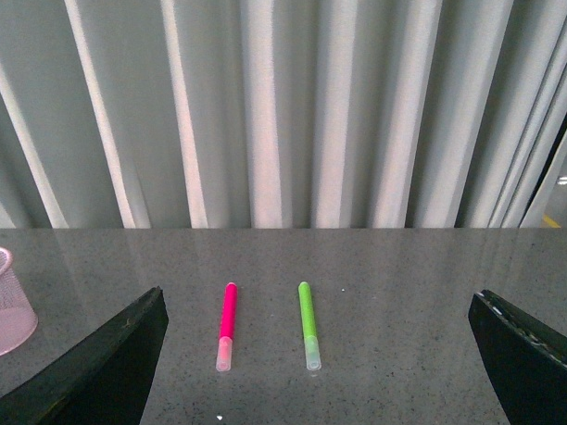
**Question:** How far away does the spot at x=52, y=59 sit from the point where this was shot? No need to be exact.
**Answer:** 55 cm

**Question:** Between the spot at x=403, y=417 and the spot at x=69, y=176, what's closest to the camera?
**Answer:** The spot at x=403, y=417

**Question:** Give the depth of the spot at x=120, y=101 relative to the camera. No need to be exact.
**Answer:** 56 cm

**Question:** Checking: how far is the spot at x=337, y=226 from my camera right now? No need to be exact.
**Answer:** 67 cm

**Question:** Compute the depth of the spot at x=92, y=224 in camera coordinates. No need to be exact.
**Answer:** 70 cm

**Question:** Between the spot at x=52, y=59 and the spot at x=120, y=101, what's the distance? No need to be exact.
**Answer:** 11 cm

